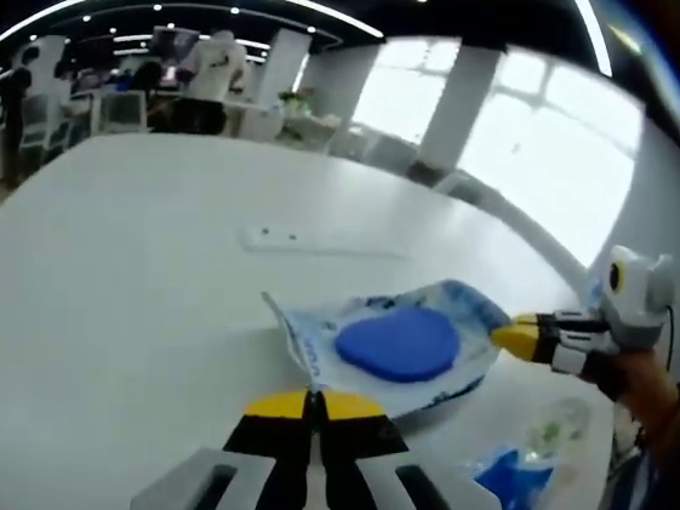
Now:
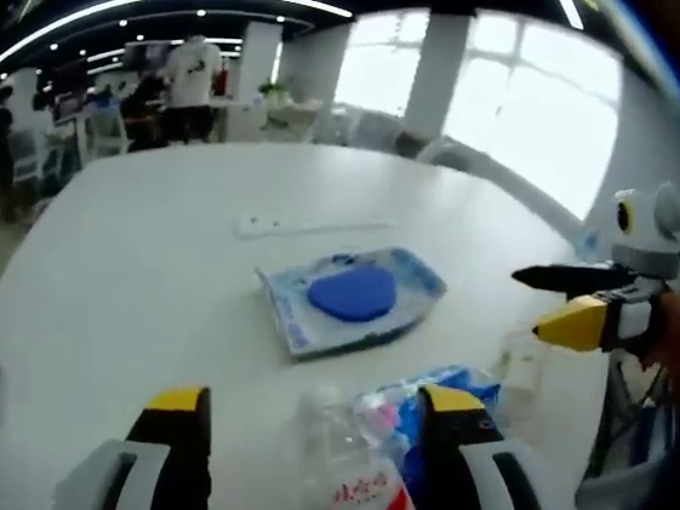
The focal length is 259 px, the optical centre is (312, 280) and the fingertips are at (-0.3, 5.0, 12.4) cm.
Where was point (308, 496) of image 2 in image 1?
out of view
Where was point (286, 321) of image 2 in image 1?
[312, 373]
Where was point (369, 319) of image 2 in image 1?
[428, 377]
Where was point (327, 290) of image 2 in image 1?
[365, 339]
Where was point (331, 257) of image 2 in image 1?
[365, 299]
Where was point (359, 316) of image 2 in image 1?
[414, 374]
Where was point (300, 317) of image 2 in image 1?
[328, 372]
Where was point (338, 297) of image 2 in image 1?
[381, 349]
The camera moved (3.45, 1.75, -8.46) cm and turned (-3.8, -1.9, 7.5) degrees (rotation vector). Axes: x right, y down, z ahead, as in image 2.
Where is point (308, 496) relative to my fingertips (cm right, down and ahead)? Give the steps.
In image 1: out of view, so can't triangulate
Estimated depth ≈ 13.2 cm
Right of the camera ≈ -0.2 cm
Down from the camera ≈ 14.9 cm
Offset = (right, down, depth) - fingertips = (-0.2, 14.9, 13.2) - (-0.3, 5.0, 12.4) = (0.1, 9.9, 0.8) cm
Is that point where the fingertips would close? no
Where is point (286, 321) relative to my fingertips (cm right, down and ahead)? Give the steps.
In image 1: (312, 373)
Lens distortion: too large to triangulate
Estimated depth ≈ 23.1 cm
Right of the camera = (x - centre x) · depth / focal length = (286 - 312) · 23.1 / 259 = -2.3 cm
Down from the camera = (y - centre y) · depth / focal length = (321 - 280) · 23.1 / 259 = 3.7 cm
Offset = (right, down, depth) - fingertips = (-2.3, 3.7, 23.1) - (-0.3, 5.0, 12.4) = (-2.0, -1.3, 10.7) cm
Is that point where the fingertips would close? no
